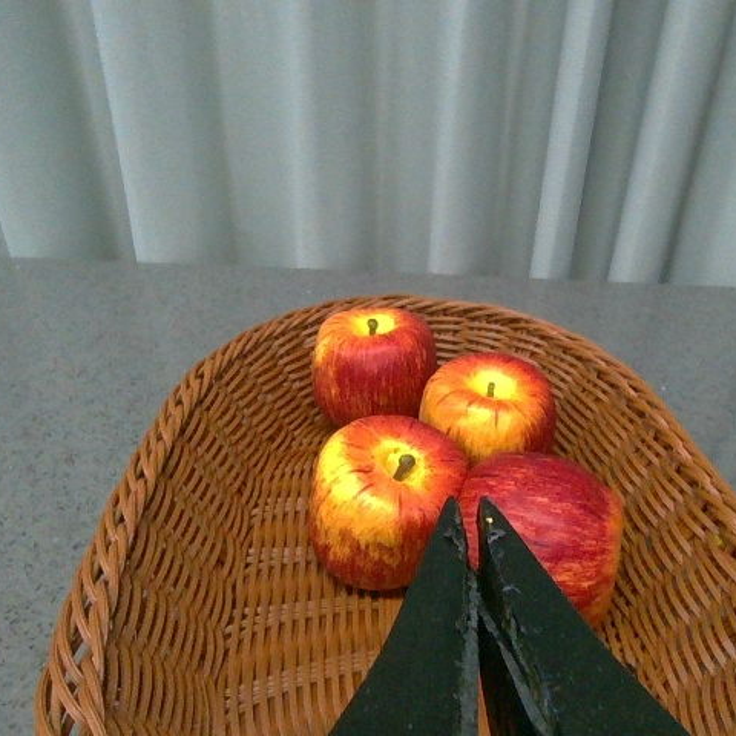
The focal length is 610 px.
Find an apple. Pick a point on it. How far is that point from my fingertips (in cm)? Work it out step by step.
Where the fingertips would meet: pixel (462, 487), depth ≈ 10.2 cm
Apple: pixel (388, 471), depth ≈ 25.3 cm
Ahead = object depth - fingertip depth = 25.3 - 10.2 = 15.1 cm
Right of the fingertips ≈ -1.5 cm
Down from the fingertips ≈ 2.1 cm
Distance = sqrt(ahead^2 + right^2 + down^2) = sqrt(15.1^2 + (-1.5)^2 + 2.1^2) = 15.3 cm
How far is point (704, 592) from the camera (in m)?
0.23
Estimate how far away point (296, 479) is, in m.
0.32
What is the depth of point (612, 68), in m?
0.55
